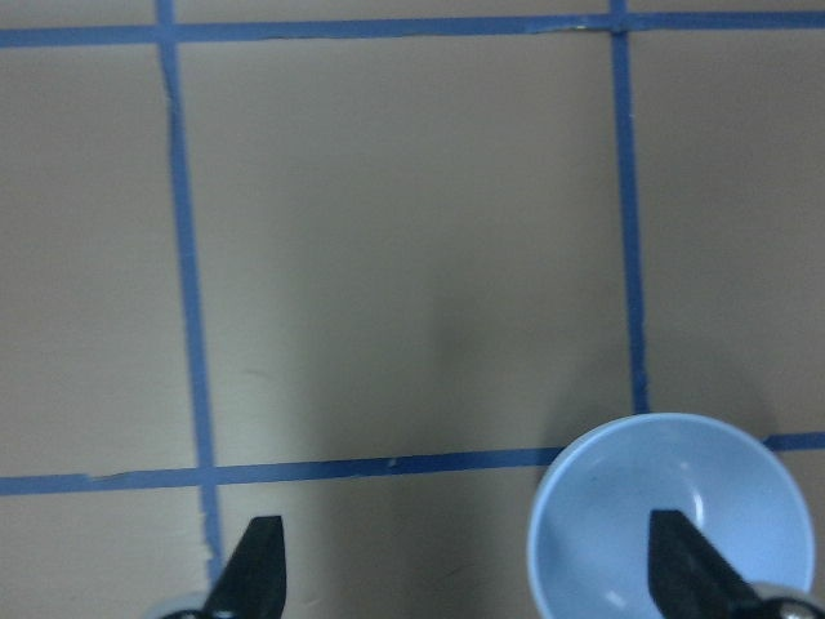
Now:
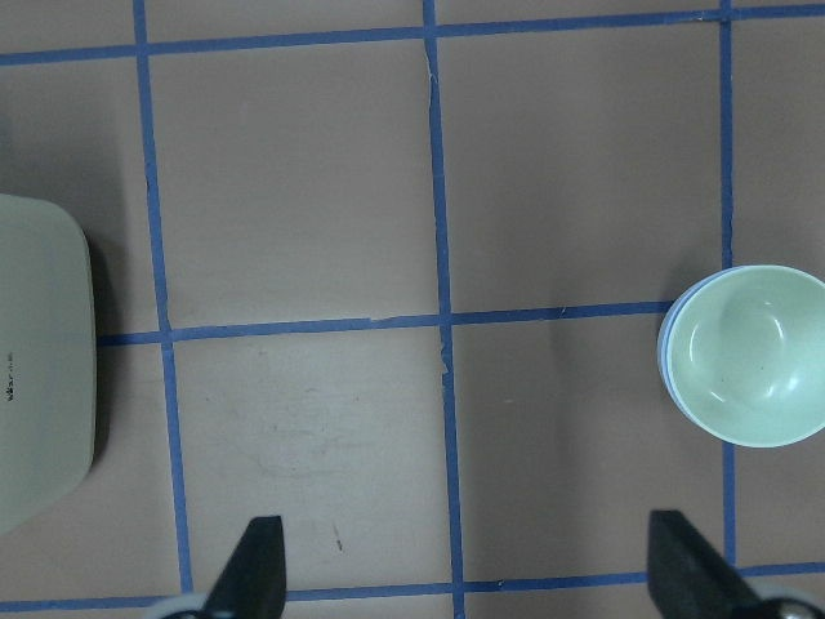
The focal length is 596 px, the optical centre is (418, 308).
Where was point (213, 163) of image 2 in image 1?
out of view
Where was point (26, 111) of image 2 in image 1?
out of view
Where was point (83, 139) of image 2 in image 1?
out of view
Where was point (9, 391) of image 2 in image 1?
out of view
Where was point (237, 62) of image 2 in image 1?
[23, 71]
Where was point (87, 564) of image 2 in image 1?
out of view
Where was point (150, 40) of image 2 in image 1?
out of view
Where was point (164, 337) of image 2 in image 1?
out of view
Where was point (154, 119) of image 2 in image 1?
out of view
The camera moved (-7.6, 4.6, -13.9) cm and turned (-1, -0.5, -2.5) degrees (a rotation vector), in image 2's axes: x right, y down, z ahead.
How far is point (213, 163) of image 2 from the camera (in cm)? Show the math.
In image 1: out of view, so can't triangulate
Estimated depth ≈ 49.7 cm
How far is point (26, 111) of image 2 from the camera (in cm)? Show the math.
In image 1: out of view, so can't triangulate
Estimated depth ≈ 49.4 cm
